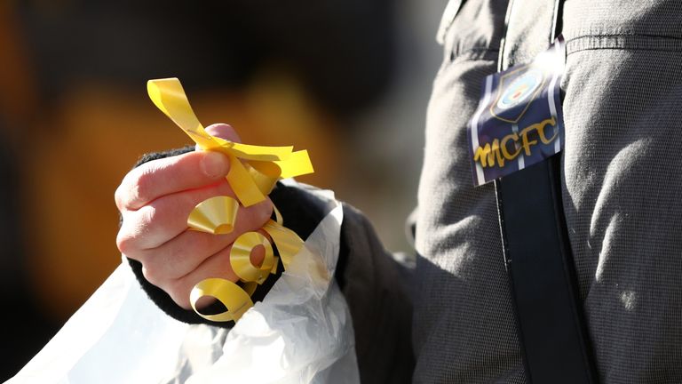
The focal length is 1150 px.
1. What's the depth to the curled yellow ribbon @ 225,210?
approximately 29.8 inches
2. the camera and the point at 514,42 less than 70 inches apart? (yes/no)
yes
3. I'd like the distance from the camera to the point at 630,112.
approximately 28.9 inches
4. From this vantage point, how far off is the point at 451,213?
approximately 32.4 inches
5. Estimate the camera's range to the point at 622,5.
approximately 29.7 inches
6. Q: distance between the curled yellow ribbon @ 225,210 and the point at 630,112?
approximately 10.6 inches
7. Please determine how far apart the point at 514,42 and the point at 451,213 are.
approximately 5.2 inches
